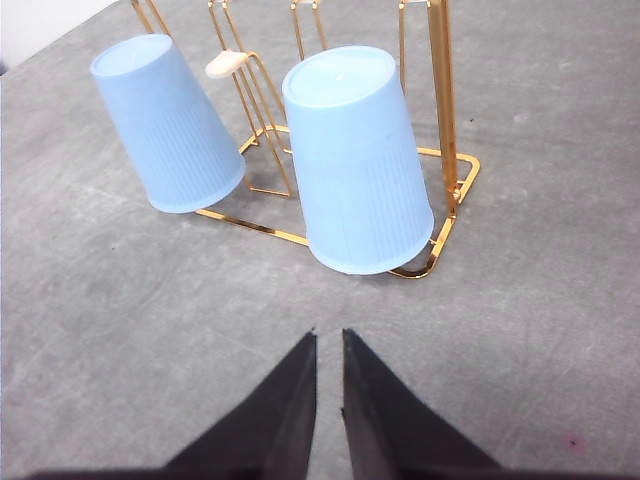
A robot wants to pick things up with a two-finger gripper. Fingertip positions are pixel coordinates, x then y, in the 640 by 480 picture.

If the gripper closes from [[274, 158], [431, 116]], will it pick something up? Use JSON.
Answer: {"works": true}

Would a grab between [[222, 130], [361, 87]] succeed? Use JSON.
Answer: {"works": false, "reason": "slips"}

